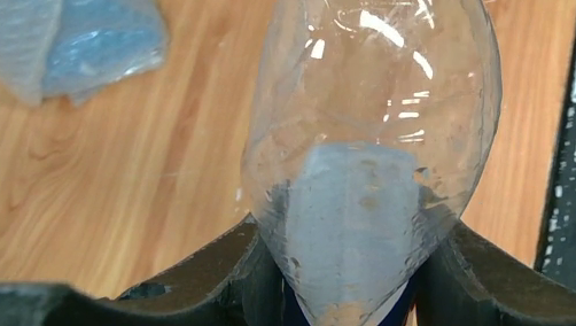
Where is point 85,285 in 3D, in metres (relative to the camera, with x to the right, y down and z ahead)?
(-0.141, 0.086, 0.378)

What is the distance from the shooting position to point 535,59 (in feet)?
1.110

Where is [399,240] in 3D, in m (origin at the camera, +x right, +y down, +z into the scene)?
(0.020, 0.014, 0.087)

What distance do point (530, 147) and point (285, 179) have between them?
0.299 meters

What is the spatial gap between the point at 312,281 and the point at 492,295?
0.032m

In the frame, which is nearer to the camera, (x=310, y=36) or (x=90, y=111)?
(x=310, y=36)

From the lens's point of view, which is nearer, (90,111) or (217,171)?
(217,171)

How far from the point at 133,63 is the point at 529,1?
0.298 m

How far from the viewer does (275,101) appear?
3.37 inches

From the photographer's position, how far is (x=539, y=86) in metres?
0.335

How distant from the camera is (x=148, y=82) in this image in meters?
0.392

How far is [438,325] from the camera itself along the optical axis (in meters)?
0.093

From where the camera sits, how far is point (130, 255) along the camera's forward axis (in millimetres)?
375

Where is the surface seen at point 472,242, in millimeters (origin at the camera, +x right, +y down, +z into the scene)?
(37, 16, 96)

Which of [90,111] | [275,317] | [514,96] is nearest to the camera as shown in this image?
[275,317]

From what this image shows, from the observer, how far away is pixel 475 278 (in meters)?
0.079

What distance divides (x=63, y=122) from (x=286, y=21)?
35.8 centimetres

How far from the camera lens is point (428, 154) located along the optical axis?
8.4 cm

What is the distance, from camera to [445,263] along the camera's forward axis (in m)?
0.089

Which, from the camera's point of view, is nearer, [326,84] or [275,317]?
[326,84]

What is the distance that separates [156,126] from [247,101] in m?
0.070

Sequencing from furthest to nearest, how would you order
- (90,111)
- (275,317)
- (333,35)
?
(90,111)
(275,317)
(333,35)

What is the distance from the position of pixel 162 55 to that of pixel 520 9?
272 millimetres
